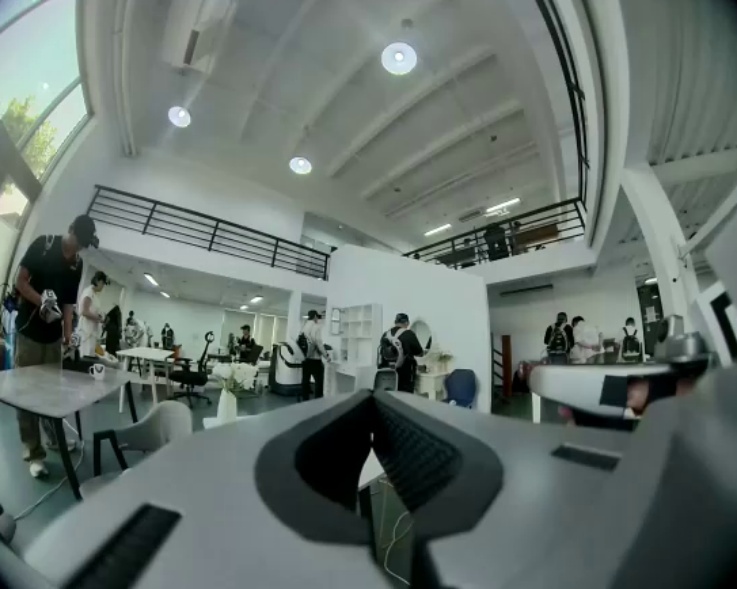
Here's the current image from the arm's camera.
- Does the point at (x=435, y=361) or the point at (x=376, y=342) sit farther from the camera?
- Of the point at (x=435, y=361) and the point at (x=376, y=342), the more distant from the viewpoint is the point at (x=376, y=342).
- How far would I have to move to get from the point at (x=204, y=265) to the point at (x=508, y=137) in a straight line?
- The estimated distance from the point at (x=508, y=137) to the point at (x=204, y=265) is 7.82 metres.
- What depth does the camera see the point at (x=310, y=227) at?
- The z-distance from the camera to the point at (x=310, y=227) is 6.81 metres.
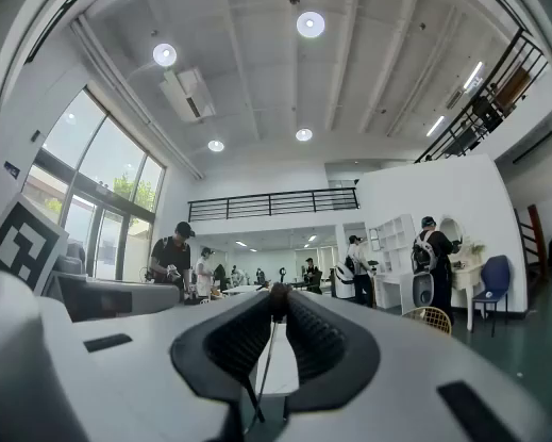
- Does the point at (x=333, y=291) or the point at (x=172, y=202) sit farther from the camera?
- Of the point at (x=333, y=291) and the point at (x=172, y=202), the more distant from the viewpoint is the point at (x=172, y=202).
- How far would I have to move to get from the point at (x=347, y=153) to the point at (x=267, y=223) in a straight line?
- The estimated distance from the point at (x=267, y=223) to the point at (x=347, y=153) is 3.98 metres.
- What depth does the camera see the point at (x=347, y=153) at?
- The z-distance from the camera to the point at (x=347, y=153) is 5.52 metres.
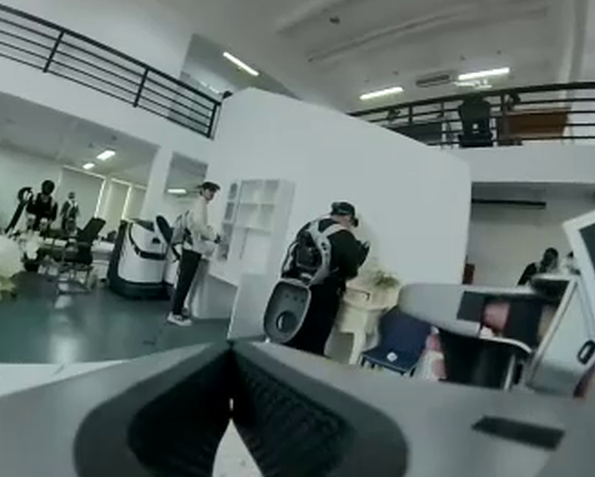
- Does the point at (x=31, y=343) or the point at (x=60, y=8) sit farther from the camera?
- Of the point at (x=31, y=343) and the point at (x=60, y=8), the more distant from the viewpoint is the point at (x=60, y=8).
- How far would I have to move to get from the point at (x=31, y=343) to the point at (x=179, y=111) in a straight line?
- The estimated distance from the point at (x=179, y=111) to the point at (x=31, y=343) is 4.04 metres.
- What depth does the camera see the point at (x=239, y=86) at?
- The z-distance from the camera to the point at (x=239, y=86) is 6.15 metres.
